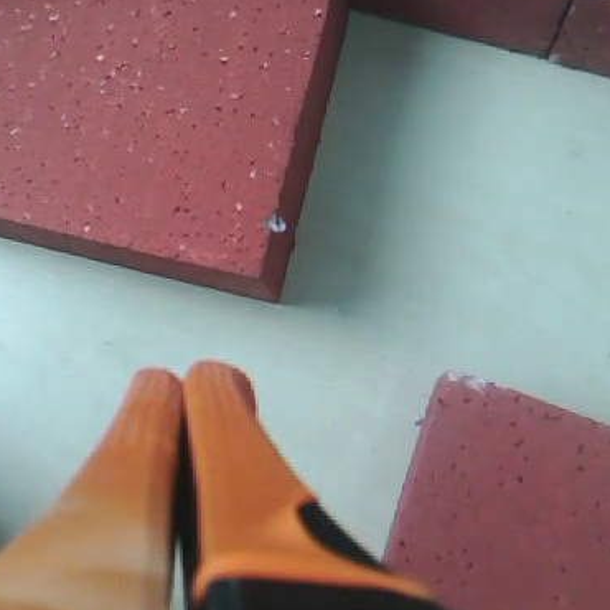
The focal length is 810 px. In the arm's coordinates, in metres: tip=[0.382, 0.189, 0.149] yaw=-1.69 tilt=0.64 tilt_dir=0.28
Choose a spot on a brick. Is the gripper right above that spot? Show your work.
Brick: pixel (45, 79)
Where the gripper would land: (312, 412)
Gap right in the picture ~ -0.085 m
Gap up in the picture ~ 0.111 m
Picture right, in the arm's axes = (cos(yaw), sin(yaw)) = (cos(-1.69), sin(-1.69)) = (-0.119, -0.993)
Picture up, in the arm's axes = (-sin(yaw), cos(yaw)) = (0.993, -0.119)
Move = gap right * picture right + gap up * picture up = -0.085 * (-0.119, -0.993) + 0.111 * (0.993, -0.119) = (0.120, 0.071) m
New position = tip + move = (0.382, 0.189) + (0.120, 0.071) = (0.502, 0.260) m
Length of the move = sqrt(0.120**2 + 0.071**2) = 0.139 m
Lined up (within 0.02 m)? 0.139 >= 0.02, so no
